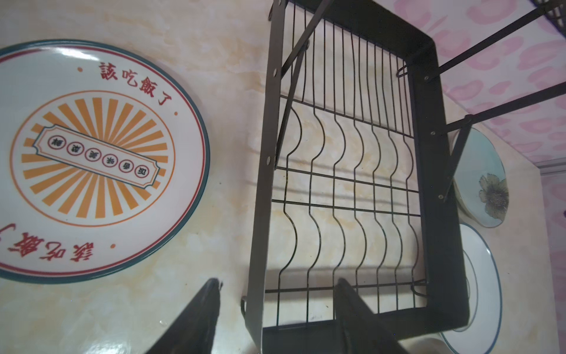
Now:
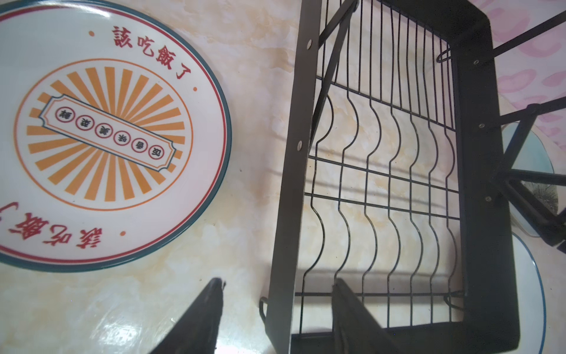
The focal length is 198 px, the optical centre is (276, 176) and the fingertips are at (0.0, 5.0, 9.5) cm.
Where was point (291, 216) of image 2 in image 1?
[262, 222]
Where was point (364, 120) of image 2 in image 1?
[332, 132]
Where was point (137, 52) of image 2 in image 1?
[122, 84]
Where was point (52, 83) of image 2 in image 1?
[44, 115]
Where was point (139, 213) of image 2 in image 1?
[127, 227]
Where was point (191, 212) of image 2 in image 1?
[175, 223]
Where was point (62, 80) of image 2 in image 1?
[53, 112]
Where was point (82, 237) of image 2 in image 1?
[76, 251]
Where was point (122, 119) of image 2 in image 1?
[110, 143]
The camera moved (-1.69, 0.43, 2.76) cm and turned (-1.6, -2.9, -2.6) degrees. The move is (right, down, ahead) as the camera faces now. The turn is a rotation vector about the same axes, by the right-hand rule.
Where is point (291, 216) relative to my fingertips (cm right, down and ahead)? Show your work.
Match in image 1: (262, 222)
Lens distortion: small
Without the rotation = (262, 222) rotated by (1.6, 2.9, 2.6) degrees = (270, 216)
Shift in x = 270 - 291 = -21 px
Pixels from centre = 270 - 276 = -6 px
Depth = (focal length × move right - pixels from centre × move ahead) / shift = (198 × (-1.69) - (-6) × 2.76) / (-21) = (-334.62 - (-16.56)) / (-21) = -318.06 / (-21) = 15.1 cm
Right of the camera ≈ 1.1 cm
Down from the camera ≈ 2.9 cm
From the fingertips = (right, down, depth) - fingertips = (1.1, 2.9, 15.1) - (0.0, 5.0, 9.5) = (1.1, -2.1, 5.6) cm
If I closed now, would that point be between the fingertips? no
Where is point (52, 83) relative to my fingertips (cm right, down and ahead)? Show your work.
Match in image 1: (44, 115)
Lens distortion: small, but non-square pixels can throw off triangulation
Depth by eye ≈ 16.0 cm
Right of the camera ≈ -18.2 cm
Down from the camera ≈ -7.1 cm
From the fingertips = (right, down, depth) - fingertips = (-18.2, -7.1, 16.0) - (0.0, 5.0, 9.5) = (-18.2, -12.1, 6.5) cm
If I closed now, would that point be between the fingertips? no
